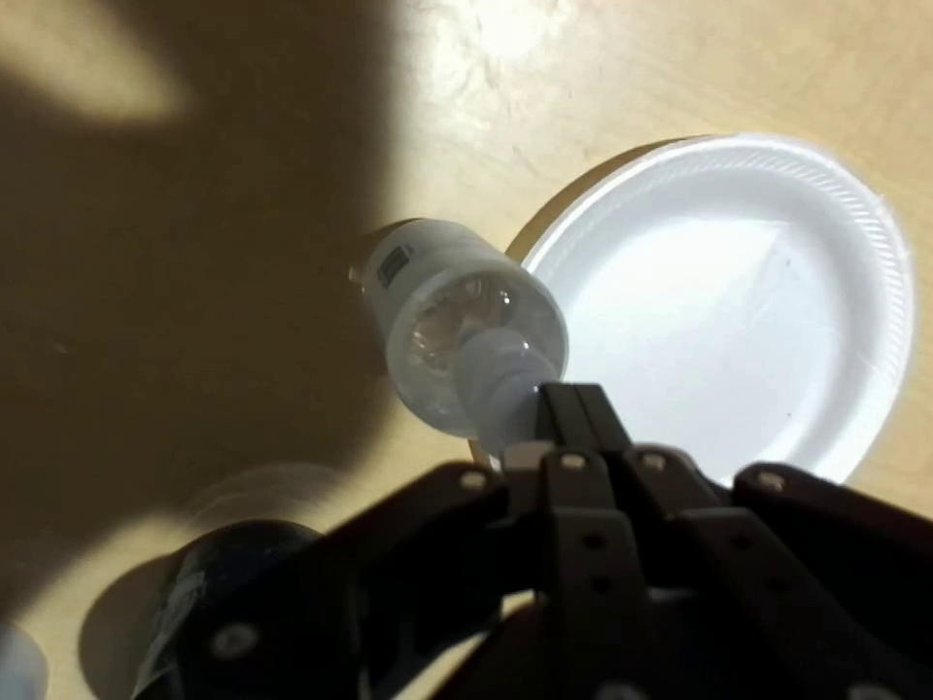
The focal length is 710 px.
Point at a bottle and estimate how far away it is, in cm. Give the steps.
Location: (466, 314)
Endpoints: (407, 407), (512, 262)
Size in the image = sqrt((512 - 407)**2 + (407 - 262)**2) = 179 px
True size ~ 5.4 cm
Distance from the camera = focal length * true size / size in the image = 710 * 5.4 / 179 = 21.4 cm
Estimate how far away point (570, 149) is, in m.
0.304
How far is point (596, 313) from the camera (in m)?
0.328
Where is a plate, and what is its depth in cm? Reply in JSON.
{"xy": [721, 265], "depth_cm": 33.4}
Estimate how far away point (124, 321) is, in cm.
28.7
